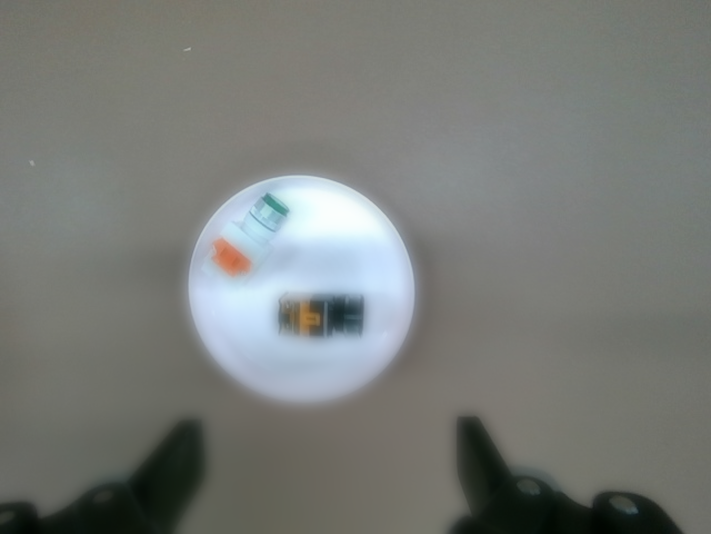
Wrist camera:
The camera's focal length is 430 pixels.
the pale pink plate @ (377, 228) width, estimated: 185 millimetres.
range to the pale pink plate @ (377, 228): 345 millimetres.
